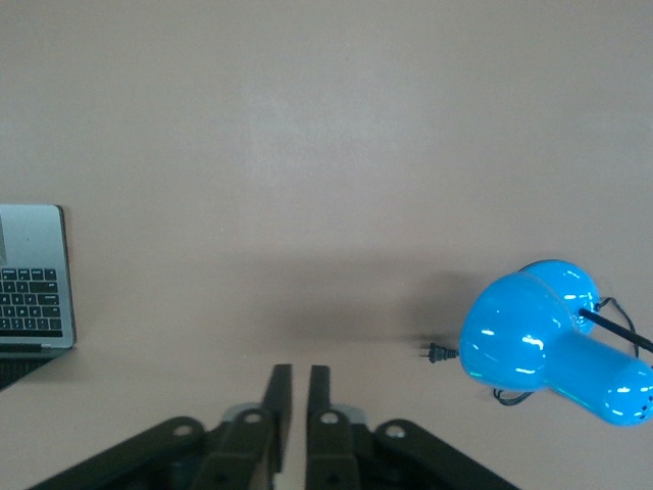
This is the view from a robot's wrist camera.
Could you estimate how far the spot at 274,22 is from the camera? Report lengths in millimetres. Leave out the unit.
516

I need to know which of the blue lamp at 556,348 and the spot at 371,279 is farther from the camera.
spot at 371,279

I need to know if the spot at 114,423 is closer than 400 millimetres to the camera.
no

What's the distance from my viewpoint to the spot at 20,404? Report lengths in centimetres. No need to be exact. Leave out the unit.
60

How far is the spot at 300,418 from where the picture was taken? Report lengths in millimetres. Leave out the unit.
602

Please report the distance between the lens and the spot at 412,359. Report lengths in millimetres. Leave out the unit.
586

